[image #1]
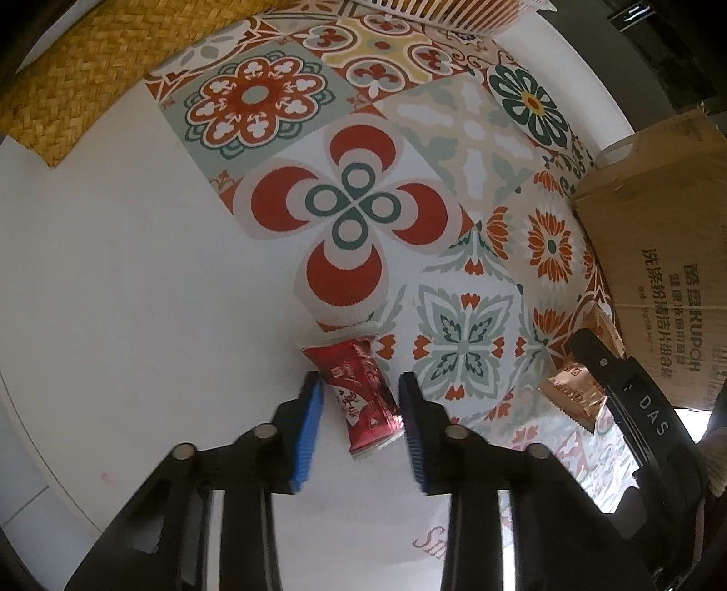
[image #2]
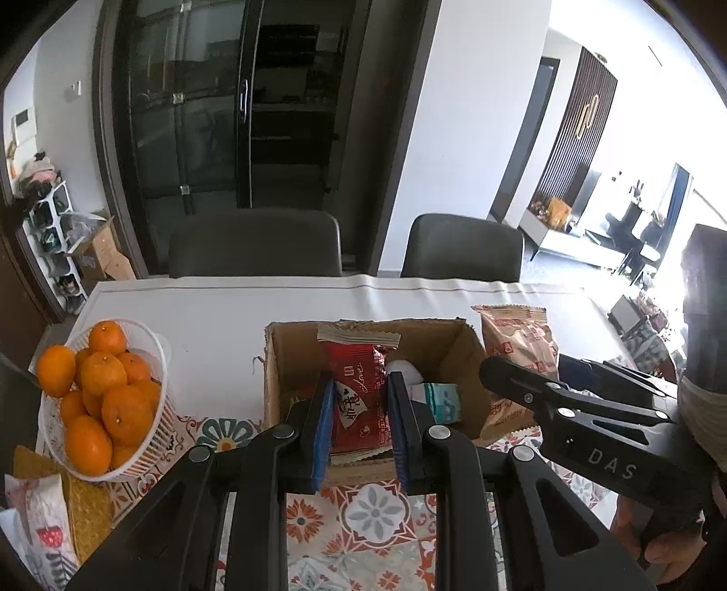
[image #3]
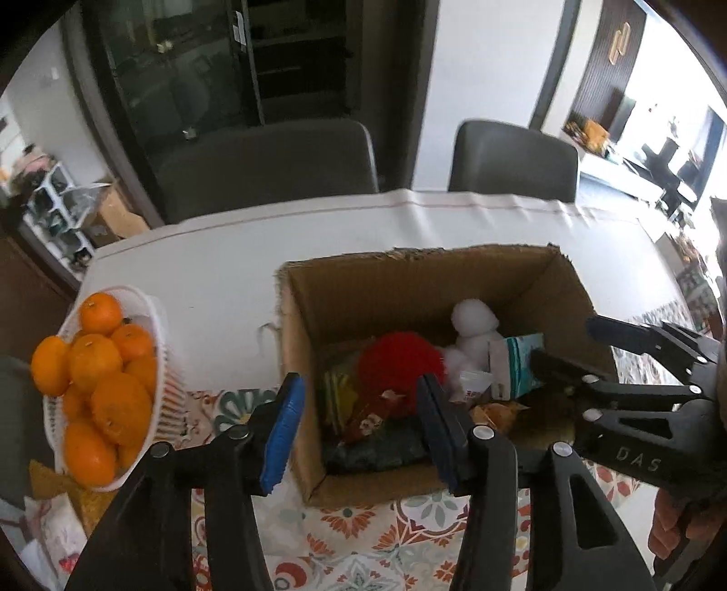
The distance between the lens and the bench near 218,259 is 14.7 in.
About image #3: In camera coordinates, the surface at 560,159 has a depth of 17.9 in.
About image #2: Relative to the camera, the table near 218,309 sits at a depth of 18.4 in.
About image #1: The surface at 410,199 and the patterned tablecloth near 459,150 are 2.0 in apart.
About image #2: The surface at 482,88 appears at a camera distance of 35.6 in.
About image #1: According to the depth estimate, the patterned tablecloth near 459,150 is 5.5 in from the camera.
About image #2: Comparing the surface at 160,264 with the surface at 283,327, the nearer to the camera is the surface at 283,327.
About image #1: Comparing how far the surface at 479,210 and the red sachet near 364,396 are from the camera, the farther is the surface at 479,210.
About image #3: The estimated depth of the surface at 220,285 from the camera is 13.8 in.
